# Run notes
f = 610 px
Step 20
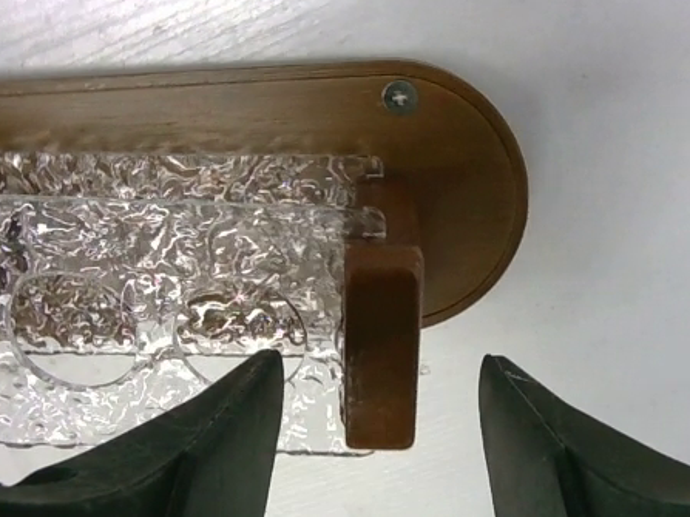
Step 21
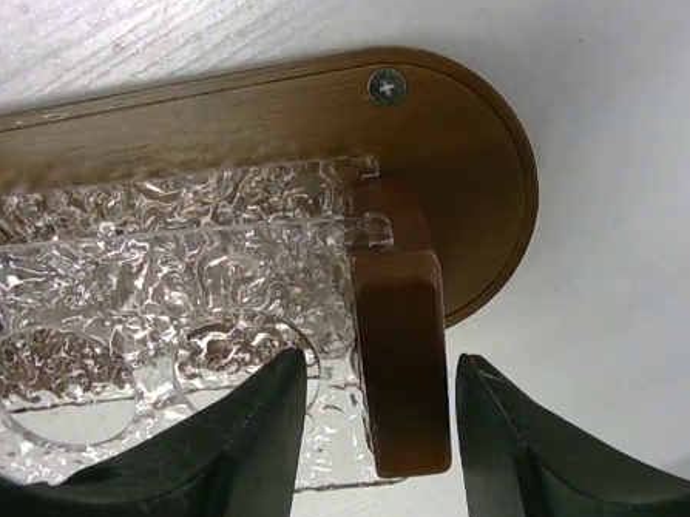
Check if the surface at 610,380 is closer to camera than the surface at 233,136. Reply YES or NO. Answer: NO.
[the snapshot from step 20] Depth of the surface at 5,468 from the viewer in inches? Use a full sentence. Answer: The camera sees the surface at 5,468 at a depth of 12.2 inches.
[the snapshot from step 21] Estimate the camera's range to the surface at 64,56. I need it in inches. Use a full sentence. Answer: The estimated depth of the surface at 64,56 from the camera is 8.3 inches.
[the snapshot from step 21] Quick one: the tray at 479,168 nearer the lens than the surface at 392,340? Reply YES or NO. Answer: NO.
